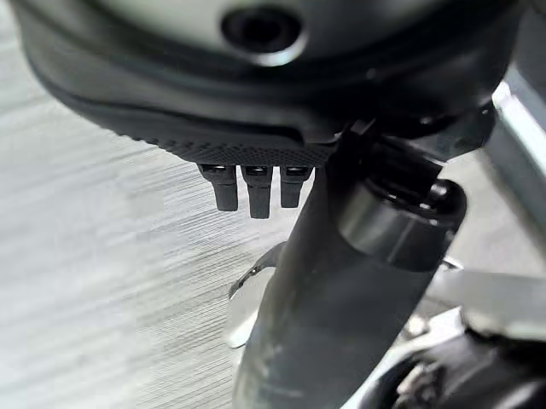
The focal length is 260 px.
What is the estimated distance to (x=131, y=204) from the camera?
2.147 ft

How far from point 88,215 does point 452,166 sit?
96.7cm

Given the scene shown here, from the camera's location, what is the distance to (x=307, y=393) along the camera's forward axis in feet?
0.30

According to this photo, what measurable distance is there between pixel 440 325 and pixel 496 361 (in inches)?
1.44

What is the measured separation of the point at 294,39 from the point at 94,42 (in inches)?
1.45

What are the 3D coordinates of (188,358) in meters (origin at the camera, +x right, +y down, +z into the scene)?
(-0.221, 0.331, 0.596)

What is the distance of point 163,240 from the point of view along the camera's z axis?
2.094 ft

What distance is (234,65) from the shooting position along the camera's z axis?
2.03 inches

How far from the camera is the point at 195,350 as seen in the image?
59.8 cm

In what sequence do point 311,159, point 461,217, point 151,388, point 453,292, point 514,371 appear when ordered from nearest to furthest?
point 461,217 → point 311,159 → point 514,371 → point 453,292 → point 151,388

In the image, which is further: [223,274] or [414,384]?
[223,274]

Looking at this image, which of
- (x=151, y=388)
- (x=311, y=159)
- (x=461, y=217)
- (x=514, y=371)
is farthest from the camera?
(x=151, y=388)

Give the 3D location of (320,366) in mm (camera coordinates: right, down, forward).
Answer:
(11, 49, 84)

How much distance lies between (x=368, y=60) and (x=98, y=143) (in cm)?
83.4

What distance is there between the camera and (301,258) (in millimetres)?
73

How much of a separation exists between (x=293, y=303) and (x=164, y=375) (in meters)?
0.68

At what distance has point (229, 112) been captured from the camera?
60 millimetres

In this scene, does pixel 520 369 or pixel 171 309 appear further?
pixel 171 309

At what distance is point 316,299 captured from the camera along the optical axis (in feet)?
0.23

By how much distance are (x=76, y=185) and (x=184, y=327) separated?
45.7cm

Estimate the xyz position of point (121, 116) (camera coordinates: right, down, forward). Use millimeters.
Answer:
(-38, -23, 60)

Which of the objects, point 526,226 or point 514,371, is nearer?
point 514,371

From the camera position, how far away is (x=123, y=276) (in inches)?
24.45
